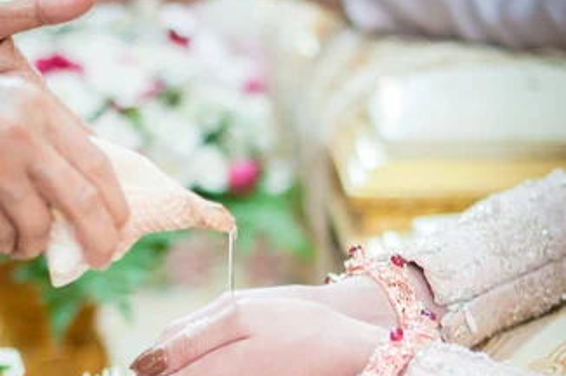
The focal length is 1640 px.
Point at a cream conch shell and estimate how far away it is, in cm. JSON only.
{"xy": [144, 213], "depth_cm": 67.0}
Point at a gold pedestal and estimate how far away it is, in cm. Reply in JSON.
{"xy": [32, 326], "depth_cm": 112.5}
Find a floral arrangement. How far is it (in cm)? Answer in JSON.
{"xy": [150, 116], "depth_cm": 108.5}
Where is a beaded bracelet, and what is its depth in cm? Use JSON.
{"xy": [382, 363], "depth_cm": 70.1}
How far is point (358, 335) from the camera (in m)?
0.710
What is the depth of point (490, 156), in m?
1.052
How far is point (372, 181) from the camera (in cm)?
102.7
